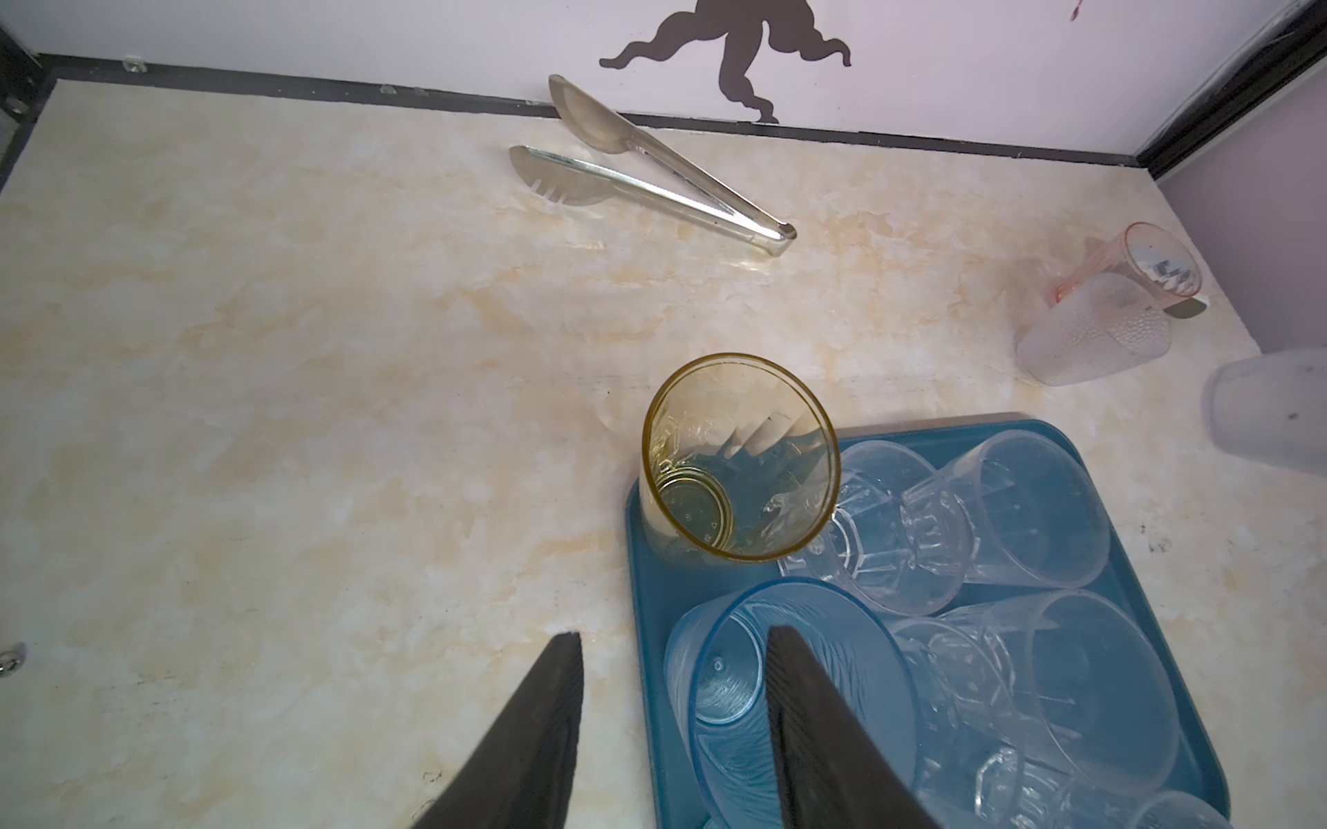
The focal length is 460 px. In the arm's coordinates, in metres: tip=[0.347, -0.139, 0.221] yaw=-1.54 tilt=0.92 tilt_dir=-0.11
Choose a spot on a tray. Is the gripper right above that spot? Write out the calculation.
Tray: at (670, 588)
Going straight down, the gripper lands at: (607, 640)
Error right in the picture ≈ 0.038 m
Error up in the picture ≈ 0.028 m
Picture right, in the arm's axes = (cos(yaw), sin(yaw)) = (cos(-1.54), sin(-1.54)) = (0.031, -1.000)
Picture up, in the arm's axes = (-sin(yaw), cos(yaw)) = (1.000, 0.031)
Move = error right * picture right + error up * picture up = 0.038 * (0.031, -1.000) + 0.028 * (1.000, 0.031) = (0.029, -0.037) m
New position = tip + move = (0.347, -0.139) + (0.029, -0.037) = (0.376, -0.176) m
Distance to move = sqrt(0.029^2 + (-0.037)^2) = 0.047 m
Lined up (within 0.02 m)? 0.047 >= 0.02, so no
